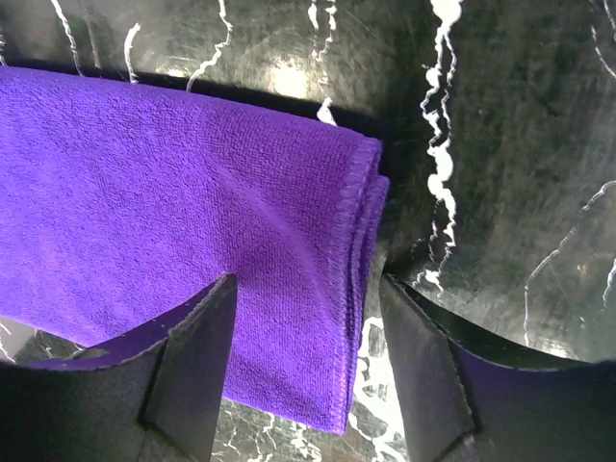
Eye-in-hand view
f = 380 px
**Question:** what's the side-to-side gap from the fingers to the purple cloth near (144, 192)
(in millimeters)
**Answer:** left by 64

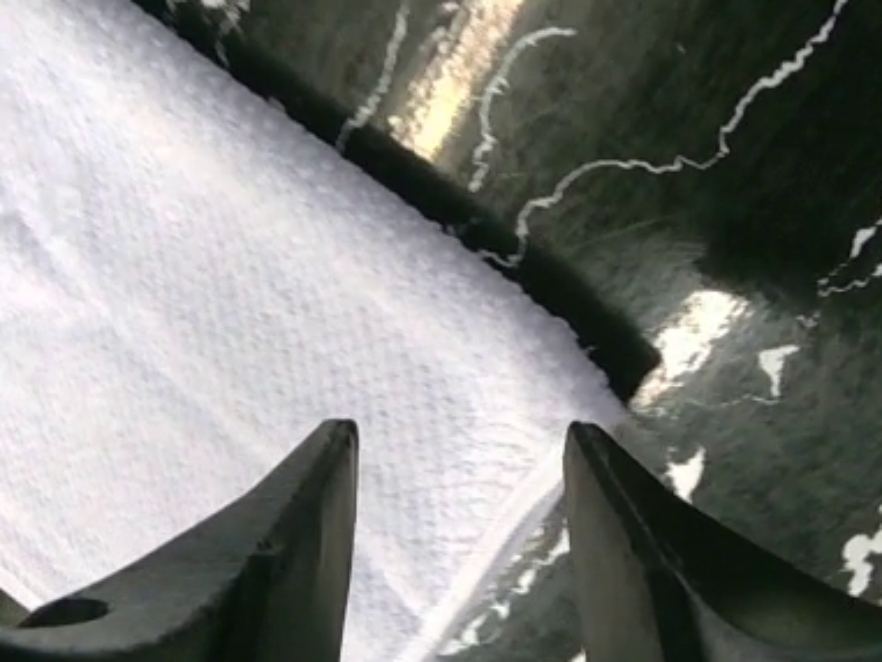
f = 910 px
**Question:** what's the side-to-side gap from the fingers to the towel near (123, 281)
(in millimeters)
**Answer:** left by 93

